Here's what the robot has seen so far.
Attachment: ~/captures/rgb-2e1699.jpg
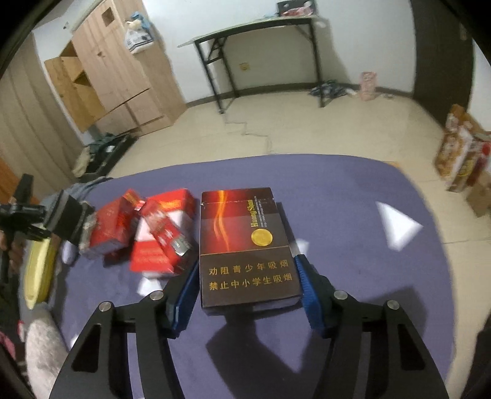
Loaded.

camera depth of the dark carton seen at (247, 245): 0.11 m
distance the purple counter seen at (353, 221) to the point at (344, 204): 0.02 m
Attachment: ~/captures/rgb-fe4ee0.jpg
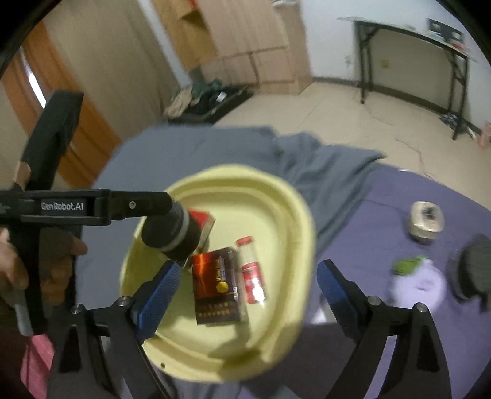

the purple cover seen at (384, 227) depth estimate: 0.28 m
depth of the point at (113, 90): 1.30 m
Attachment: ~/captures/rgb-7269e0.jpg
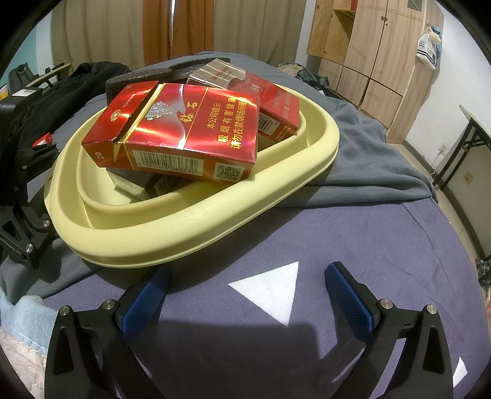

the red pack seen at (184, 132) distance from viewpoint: 0.08 m
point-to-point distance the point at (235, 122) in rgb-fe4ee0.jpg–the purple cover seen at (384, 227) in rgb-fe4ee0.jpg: 1.52 m
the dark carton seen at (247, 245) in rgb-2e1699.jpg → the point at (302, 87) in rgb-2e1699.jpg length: 1.99 m
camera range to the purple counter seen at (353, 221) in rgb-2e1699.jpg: 0.18 m
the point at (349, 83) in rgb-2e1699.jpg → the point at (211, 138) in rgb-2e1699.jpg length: 1.46 m
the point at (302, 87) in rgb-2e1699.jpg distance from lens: 1.58 m
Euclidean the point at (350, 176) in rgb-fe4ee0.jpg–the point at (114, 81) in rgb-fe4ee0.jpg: 2.09 m
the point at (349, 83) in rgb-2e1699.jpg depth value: 1.37 m
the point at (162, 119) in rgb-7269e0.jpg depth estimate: 0.08 m
